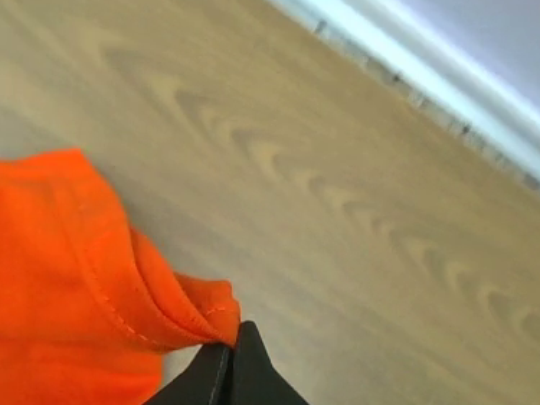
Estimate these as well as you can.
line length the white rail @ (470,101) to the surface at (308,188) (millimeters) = 104
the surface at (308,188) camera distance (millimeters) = 268
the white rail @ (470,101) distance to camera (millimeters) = 305
